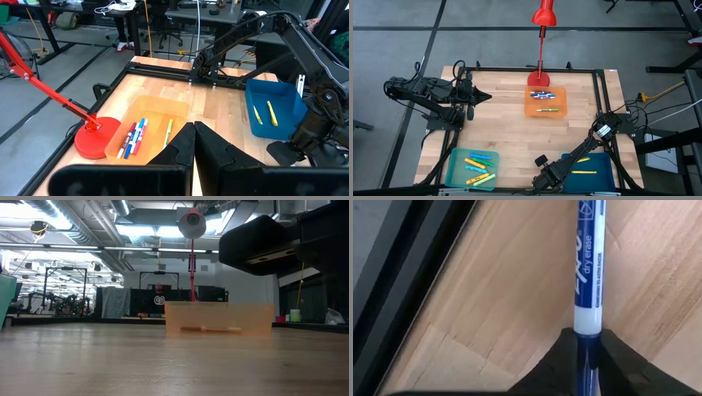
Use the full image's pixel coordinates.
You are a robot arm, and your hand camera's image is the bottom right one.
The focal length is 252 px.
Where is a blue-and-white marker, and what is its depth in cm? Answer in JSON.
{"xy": [587, 258], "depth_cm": 8.8}
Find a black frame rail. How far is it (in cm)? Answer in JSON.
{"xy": [401, 282], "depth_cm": 9.8}
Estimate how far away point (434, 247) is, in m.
0.097
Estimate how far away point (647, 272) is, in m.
0.101
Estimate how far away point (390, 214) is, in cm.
9.2
